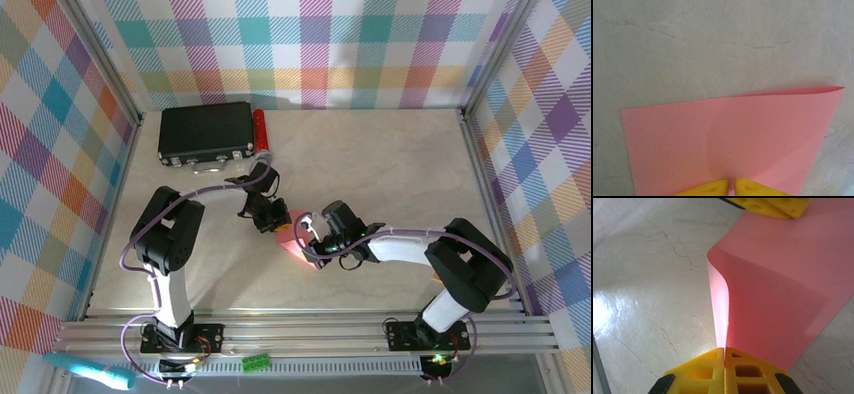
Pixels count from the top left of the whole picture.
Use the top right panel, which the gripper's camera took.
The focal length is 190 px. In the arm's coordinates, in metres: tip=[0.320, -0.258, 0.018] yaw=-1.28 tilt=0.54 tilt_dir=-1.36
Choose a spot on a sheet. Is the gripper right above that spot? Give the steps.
Sheet: pixel (731, 134)
Where the gripper would land: (728, 187)
Offset right in the image ≈ 0.000 m
Offset up in the image ≈ 0.032 m
Image right, in the arm's axes = (cos(yaw), sin(yaw)) = (cos(-1.28), sin(-1.28)) = (0.287, -0.958)
Image up, in the arm's axes = (-sin(yaw), cos(yaw)) = (0.958, 0.287)
Move = offset right · image right + offset up · image up = 0.000 · (0.287, -0.958) + 0.032 · (0.958, 0.287) = (0.031, 0.009) m
Target = tip + move = (0.320, -0.258) + (0.031, 0.009) = (0.351, -0.249) m
Length of the move = √(0.031² + 0.009²) = 0.032 m
Lined up (within 0.02 m)? 0.032 ≥ 0.02, so no
